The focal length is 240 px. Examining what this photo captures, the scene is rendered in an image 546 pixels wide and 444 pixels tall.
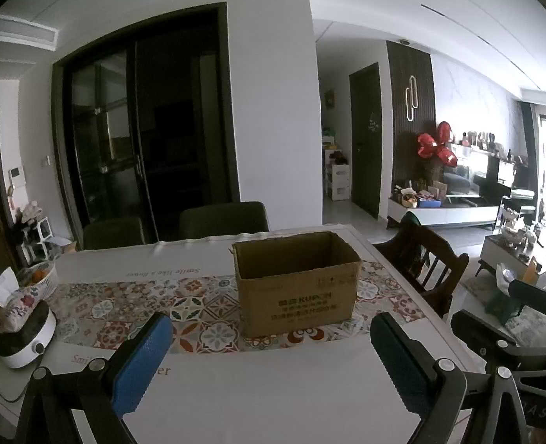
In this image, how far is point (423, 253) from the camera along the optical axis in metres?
0.791

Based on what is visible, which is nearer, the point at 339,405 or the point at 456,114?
the point at 339,405

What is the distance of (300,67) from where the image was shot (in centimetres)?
138.9

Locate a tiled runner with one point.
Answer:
(126,313)

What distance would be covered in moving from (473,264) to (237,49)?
2.728m

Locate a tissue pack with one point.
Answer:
[18,310]

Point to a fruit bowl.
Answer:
(38, 275)

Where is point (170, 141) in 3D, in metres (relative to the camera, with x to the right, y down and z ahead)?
(-0.758, -0.614, 1.613)

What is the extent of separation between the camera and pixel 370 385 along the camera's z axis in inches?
12.13

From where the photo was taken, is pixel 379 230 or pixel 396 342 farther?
pixel 379 230

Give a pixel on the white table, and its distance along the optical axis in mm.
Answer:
[266, 403], 300 mm

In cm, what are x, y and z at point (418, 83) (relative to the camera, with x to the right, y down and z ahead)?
(167.6, -166.4, 208.6)

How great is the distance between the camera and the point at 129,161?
1.584 meters

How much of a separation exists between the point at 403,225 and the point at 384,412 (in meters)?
0.730

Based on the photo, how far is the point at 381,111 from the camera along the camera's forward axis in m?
2.492

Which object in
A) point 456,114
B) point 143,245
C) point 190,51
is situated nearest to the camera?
point 143,245

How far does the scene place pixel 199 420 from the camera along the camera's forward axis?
0.265 m

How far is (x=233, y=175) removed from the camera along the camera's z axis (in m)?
1.600

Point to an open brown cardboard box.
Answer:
(297, 289)

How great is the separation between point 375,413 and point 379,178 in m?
2.980

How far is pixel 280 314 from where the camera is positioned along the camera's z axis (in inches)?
16.65

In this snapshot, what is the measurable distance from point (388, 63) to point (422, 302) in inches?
107.23
